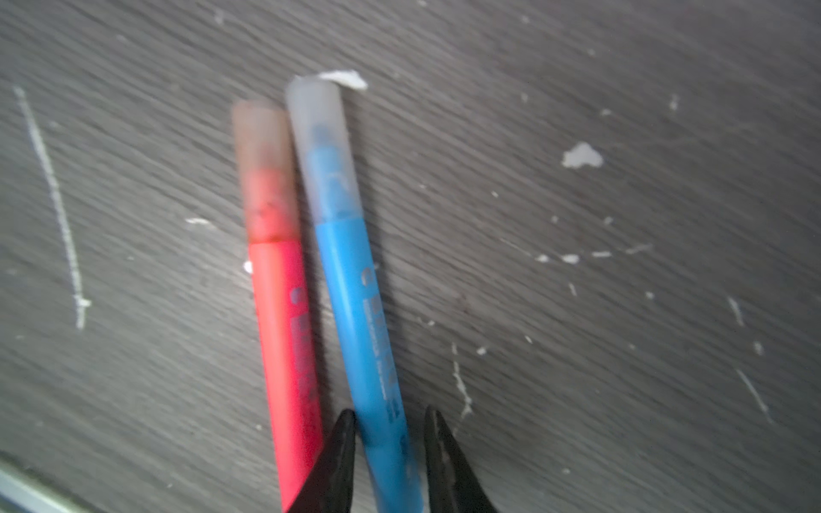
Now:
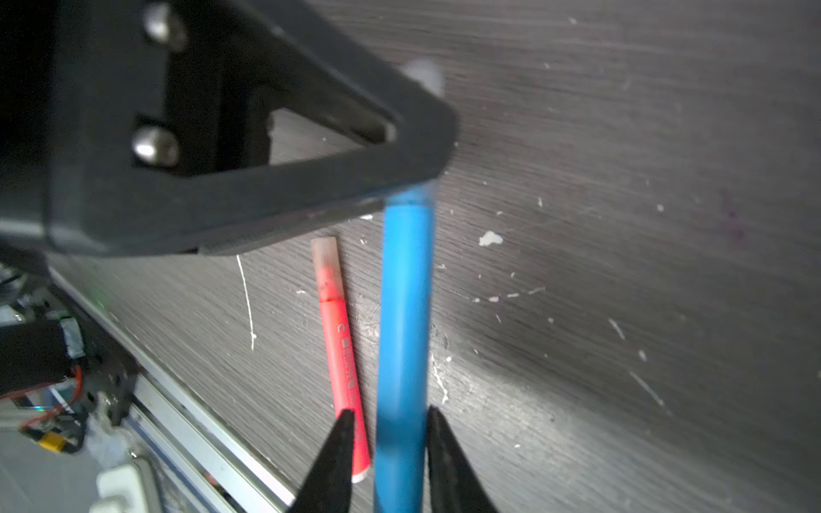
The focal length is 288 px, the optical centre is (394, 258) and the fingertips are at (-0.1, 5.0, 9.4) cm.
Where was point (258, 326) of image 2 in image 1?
[95, 285]
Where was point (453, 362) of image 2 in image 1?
[488, 355]
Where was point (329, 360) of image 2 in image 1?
[264, 351]
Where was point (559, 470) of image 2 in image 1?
[618, 498]
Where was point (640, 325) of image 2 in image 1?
[766, 307]
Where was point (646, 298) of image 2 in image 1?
[783, 270]
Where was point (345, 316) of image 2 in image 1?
[302, 274]
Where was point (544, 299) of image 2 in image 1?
[647, 263]
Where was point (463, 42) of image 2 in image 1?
out of view
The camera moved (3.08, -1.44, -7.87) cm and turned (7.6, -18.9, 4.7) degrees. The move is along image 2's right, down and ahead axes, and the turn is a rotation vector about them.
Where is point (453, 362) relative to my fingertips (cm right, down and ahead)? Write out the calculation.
Match in image 1: (488, 355)
Lens distortion: small
With the camera's turn undone = (488, 355) rotated by (-7.6, 18.9, -4.7) degrees = (634, 410)
Shift in x = 634 − 453 = 181 px
Pixels from centre = 634 − 394 = 240 px
Depth = (focal length × move right − pixels from centre × move ahead) ÷ shift = (288 × 3.08 − 240 × (-7.87)) ÷ 181 = (887.04 − (-1888.8)) ÷ 181 = 2775.84 ÷ 181 = 15.3 cm
Right of the camera ≈ 3.2 cm
Down from the camera ≈ 5.2 cm
From the fingertips = (right, down, depth) − fingertips = (3.2, 5.2, 15.3) − (-0.1, 5.0, 9.4) = (3.3, 0.2, 5.9) cm
Between the fingers? no
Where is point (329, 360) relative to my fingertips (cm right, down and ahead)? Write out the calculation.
Match in image 1: (264, 351)
Lens distortion: small
With the camera's turn undone = (264, 351) rotated by (-7.6, 18.9, -4.7) degrees = (372, 392)
Shift in x = 372 − 329 = 43 px
Pixels from centre = 372 − 394 = -22 px
Depth = (focal length × move right − pixels from centre × move ahead) ÷ shift = (288 × 3.08 − (-22) × (-7.87)) ÷ 43 = (887.04 − 173.14) ÷ 43 = 713.9 ÷ 43 = 16.6 cm
Right of the camera ≈ -3.7 cm
Down from the camera ≈ 5.5 cm
From the fingertips = (right, down, depth) − fingertips = (-3.7, 5.5, 16.6) − (-0.1, 5.0, 9.4) = (-3.6, 0.5, 7.2) cm
Between the fingers? no
